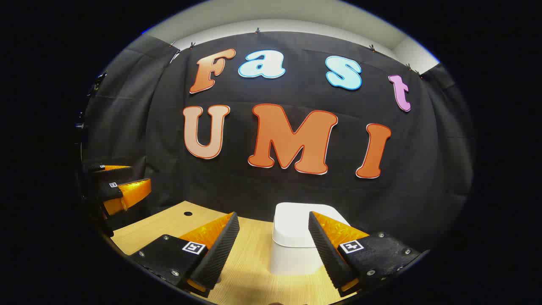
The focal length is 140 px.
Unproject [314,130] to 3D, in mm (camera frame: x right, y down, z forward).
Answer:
(184, -124, 553)

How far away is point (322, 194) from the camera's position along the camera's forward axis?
1.983ft

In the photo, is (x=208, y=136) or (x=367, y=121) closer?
(x=367, y=121)

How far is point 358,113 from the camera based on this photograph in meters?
0.514

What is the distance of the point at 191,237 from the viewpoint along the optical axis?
7.9 cm

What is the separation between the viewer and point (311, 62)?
0.502m

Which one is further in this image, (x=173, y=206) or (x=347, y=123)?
(x=173, y=206)

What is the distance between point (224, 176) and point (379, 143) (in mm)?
814

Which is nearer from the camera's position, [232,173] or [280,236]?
[280,236]

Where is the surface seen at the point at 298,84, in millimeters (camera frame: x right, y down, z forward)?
(122, -370, 534)

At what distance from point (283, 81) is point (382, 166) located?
694 millimetres

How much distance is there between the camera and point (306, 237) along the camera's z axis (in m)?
0.250

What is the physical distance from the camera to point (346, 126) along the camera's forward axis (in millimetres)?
532

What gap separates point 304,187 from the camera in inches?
23.96

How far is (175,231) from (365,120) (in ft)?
3.797

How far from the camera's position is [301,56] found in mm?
501

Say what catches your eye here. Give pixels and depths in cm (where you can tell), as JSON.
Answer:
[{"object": "garbage bin", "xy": [296, 237], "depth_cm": 25.4}, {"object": "table", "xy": [250, 271]}]

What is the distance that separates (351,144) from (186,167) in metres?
0.898
